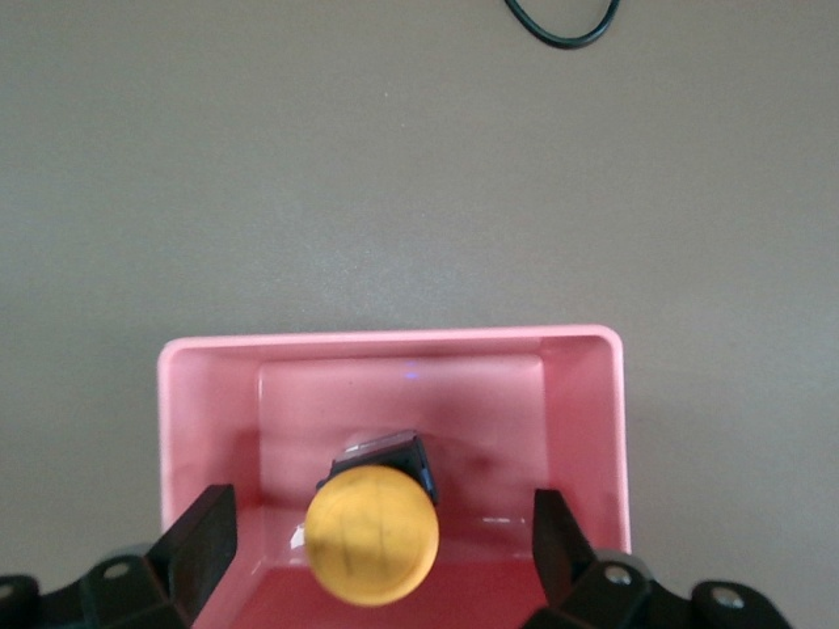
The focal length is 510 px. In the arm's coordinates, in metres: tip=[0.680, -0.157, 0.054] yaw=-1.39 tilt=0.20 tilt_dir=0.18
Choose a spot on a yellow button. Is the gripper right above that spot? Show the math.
Yellow button: at (372, 532)
Where the gripper would land: (389, 501)
Offset right in the picture: about -0.004 m
Offset up in the picture: about -0.003 m
Picture right, in the arm's axes = (cos(yaw), sin(yaw)) = (cos(-1.39), sin(-1.39)) = (0.180, -0.984)
Picture up, in the arm's axes = (-sin(yaw), cos(yaw)) = (0.984, 0.180)
Move = offset right * picture right + offset up * picture up = -0.004 * (0.180, -0.984) + (-0.003) * (0.984, 0.180) = (-0.004, 0.003) m
New position = tip + move = (0.680, -0.157) + (-0.004, 0.003) = (0.676, -0.154) m
Length of the move = sqrt((-0.004)^2 + 0.003^2) = 0.005 m
Lined up (within 0.02 m)? 0.005 < 0.02, so yes
